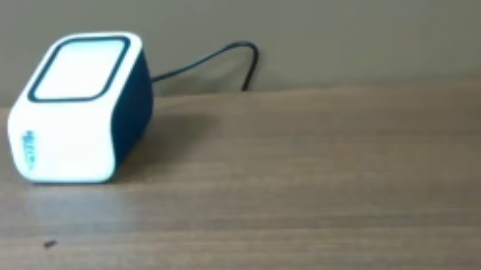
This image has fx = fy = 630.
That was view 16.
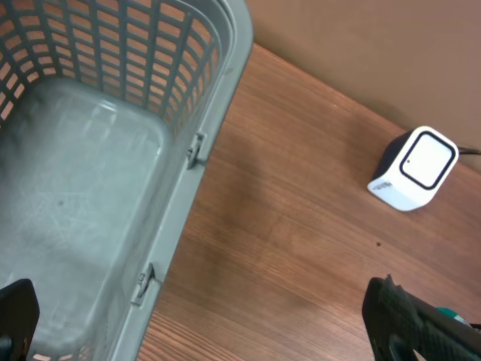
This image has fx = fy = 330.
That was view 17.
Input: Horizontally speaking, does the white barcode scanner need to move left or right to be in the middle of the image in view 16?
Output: right
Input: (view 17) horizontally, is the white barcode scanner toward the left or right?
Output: right
